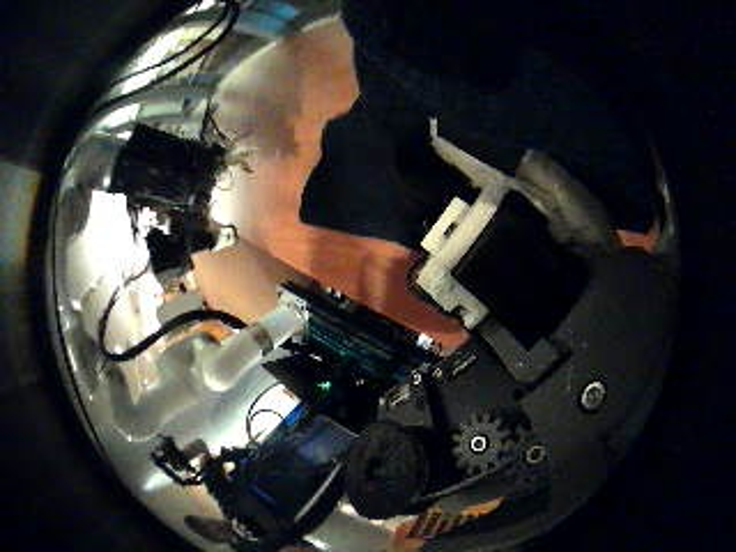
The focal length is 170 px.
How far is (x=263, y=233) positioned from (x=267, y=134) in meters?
0.244

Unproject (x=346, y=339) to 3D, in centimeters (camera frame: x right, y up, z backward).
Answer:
(-4.4, -18.7, -45.8)

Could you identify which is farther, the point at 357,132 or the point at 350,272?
the point at 350,272

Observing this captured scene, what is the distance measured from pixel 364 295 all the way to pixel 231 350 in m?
0.351

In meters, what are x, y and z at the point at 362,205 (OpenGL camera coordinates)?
(0.000, 0.094, -0.241)

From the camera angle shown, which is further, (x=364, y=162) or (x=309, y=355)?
(x=309, y=355)

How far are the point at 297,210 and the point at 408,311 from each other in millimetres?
284

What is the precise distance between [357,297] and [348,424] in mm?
337

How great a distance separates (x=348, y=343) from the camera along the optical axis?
461 millimetres

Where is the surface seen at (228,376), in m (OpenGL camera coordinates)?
(-0.307, -0.242, -0.296)

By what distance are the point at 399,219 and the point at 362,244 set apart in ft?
0.266

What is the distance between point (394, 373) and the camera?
1.370 ft

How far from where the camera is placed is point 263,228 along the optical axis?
398 millimetres

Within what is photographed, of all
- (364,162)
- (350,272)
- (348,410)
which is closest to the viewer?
(364,162)

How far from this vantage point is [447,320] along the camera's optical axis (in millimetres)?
255

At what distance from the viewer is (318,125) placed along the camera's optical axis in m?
0.245

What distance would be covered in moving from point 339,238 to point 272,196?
20.1 centimetres

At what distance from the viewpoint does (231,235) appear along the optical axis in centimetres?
20.6

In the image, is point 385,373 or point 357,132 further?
point 385,373

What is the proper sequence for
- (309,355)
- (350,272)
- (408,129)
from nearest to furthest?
(408,129), (350,272), (309,355)

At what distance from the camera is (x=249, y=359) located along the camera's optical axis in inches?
13.89

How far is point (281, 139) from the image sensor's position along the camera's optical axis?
11.33 inches

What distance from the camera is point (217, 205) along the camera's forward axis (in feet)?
1.676
